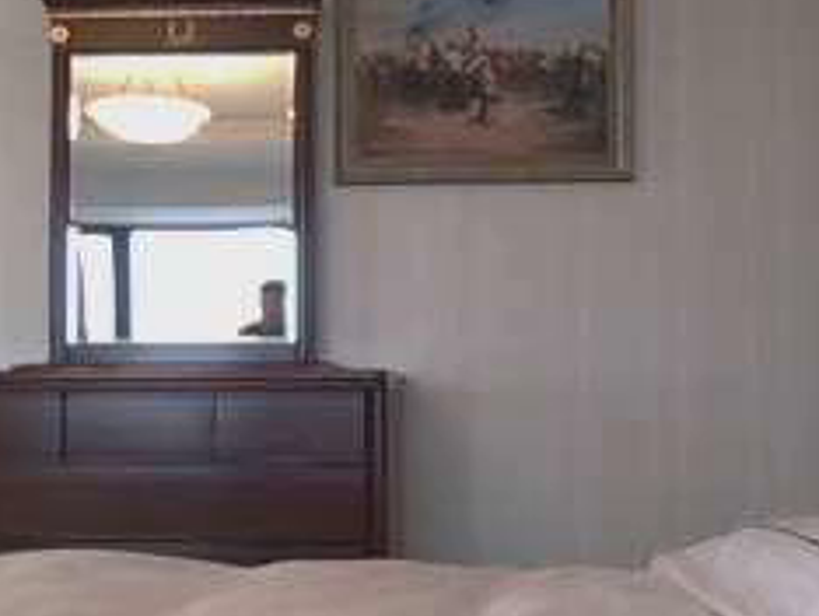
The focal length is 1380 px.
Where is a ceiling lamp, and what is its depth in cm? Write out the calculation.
Pixel: (134, 117)
Endpoints: (89, 117), (208, 117)
Apparent size = 208 - 89 = 119 px
Actual size ≈ 31.2 cm
Distance = focal length × actual size / apparent size = 1380 × 31.2 / 119 = 361.8 cm
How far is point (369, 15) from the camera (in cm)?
359.2
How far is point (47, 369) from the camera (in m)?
3.164
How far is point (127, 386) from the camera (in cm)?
314.5
